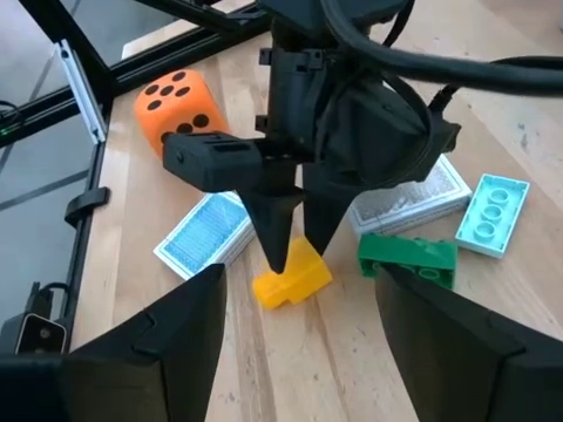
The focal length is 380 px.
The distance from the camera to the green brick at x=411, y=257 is 26 cm.
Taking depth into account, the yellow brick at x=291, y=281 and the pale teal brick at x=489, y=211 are 16 cm apart.
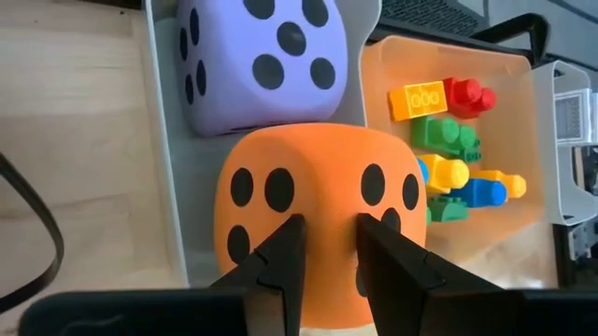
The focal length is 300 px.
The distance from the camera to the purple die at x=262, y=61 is 14 cm.
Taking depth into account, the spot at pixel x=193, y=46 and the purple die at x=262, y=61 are 4 cm apart.
